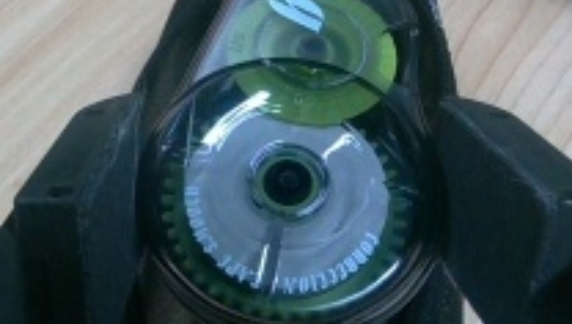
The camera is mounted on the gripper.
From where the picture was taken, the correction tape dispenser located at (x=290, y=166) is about 0.093 metres away.
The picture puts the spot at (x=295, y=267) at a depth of 0.091 metres.
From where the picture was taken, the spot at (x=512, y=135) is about 0.090 metres away.
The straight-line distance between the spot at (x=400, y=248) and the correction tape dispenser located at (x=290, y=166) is 0.021 metres.
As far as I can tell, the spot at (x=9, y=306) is 0.059 metres from the camera.
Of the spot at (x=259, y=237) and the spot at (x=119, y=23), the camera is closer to the spot at (x=259, y=237).
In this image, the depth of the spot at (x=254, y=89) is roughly 0.095 metres.
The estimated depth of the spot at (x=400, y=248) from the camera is 0.093 metres.
